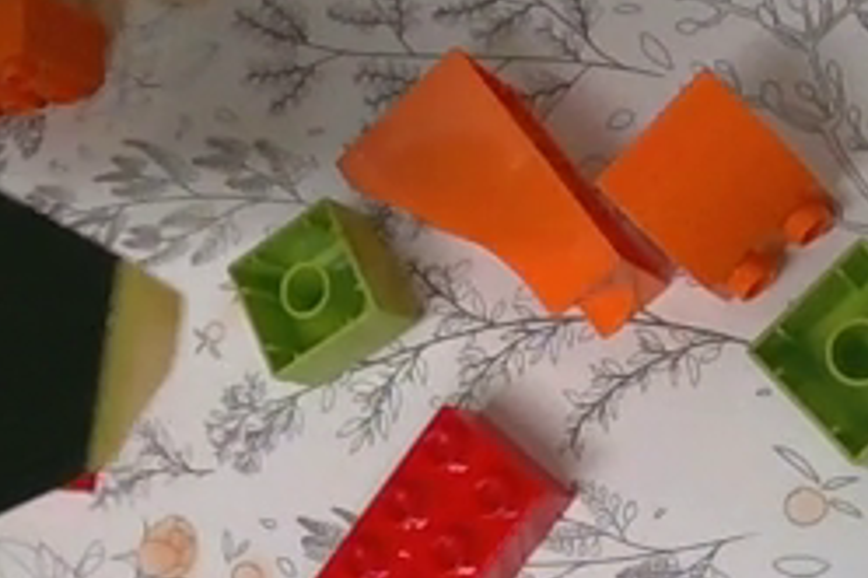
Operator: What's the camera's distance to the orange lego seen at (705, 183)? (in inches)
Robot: The camera is 10.8 in from the orange lego seen at (705, 183).
